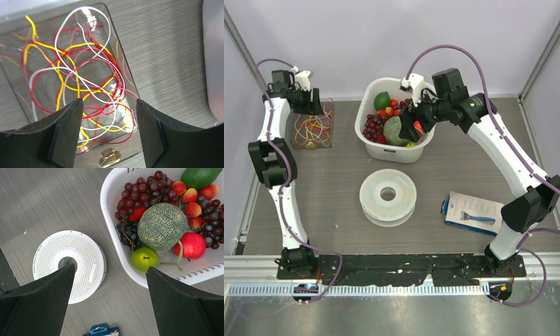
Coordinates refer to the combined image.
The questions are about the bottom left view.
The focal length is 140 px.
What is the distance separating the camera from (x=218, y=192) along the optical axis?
1.184 feet

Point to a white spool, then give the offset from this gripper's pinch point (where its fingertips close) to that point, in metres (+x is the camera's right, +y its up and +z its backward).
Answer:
(84,252), offset (-0.073, 0.017, -0.219)

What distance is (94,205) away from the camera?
446 mm

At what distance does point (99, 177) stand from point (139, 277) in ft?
1.173

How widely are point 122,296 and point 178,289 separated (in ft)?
1.166

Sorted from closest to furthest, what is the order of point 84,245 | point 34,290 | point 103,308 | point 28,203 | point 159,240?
point 34,290, point 159,240, point 84,245, point 103,308, point 28,203

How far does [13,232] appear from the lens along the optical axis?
458 mm

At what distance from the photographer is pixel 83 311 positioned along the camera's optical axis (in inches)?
16.71

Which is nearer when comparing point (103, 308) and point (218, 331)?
point (218, 331)

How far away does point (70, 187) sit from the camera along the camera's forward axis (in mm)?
455

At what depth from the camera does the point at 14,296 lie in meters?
0.061

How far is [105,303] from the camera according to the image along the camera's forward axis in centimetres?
42.2

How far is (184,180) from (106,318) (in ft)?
1.482

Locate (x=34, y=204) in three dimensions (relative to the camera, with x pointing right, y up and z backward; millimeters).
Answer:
(-263, 161, -460)

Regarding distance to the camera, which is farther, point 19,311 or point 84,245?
point 84,245

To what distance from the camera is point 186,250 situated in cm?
34.6

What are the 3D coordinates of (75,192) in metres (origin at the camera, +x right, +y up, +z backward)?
(-0.122, 0.198, -0.453)

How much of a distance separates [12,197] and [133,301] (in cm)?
53.3
